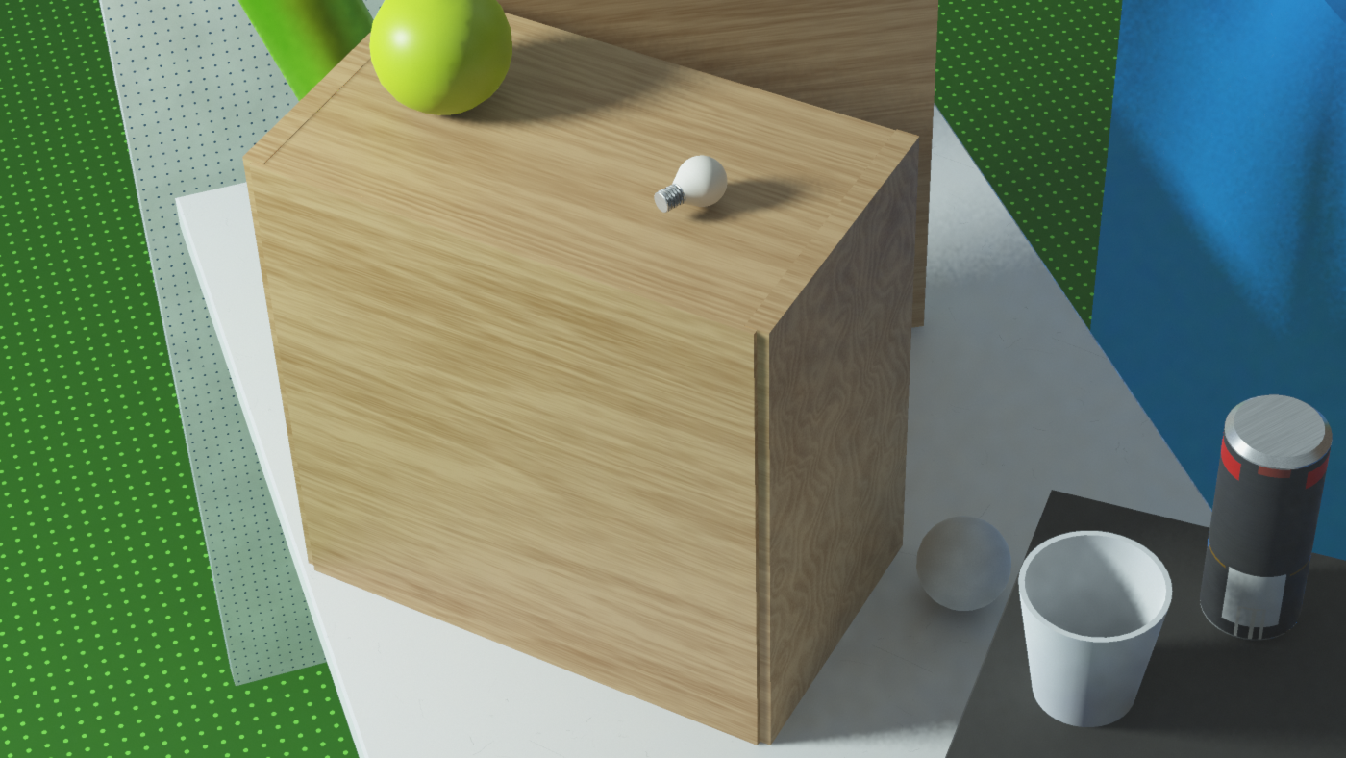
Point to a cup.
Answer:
[1094, 604]

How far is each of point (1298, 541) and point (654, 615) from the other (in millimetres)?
371

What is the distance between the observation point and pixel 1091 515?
1.571 metres

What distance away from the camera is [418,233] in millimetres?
1507

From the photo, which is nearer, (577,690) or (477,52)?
(477,52)

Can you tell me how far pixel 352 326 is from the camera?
1585 mm

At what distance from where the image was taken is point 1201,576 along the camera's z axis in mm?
1535

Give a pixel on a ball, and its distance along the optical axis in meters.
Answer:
(963, 563), 1.679 meters

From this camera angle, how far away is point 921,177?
181.6cm

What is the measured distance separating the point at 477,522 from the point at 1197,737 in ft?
1.430

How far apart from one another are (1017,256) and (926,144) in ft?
0.616

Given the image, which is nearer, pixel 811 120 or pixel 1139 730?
pixel 1139 730

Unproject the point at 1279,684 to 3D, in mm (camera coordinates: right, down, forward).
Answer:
(314, 158, 1477)

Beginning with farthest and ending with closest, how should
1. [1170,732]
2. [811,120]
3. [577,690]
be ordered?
[577,690] → [811,120] → [1170,732]

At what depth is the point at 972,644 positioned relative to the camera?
5.567 ft

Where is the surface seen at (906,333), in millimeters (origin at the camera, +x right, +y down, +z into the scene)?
(133, -26, 1631)

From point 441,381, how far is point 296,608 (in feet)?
3.546

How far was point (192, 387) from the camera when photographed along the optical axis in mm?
2403

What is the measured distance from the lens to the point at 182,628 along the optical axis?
2.709 m
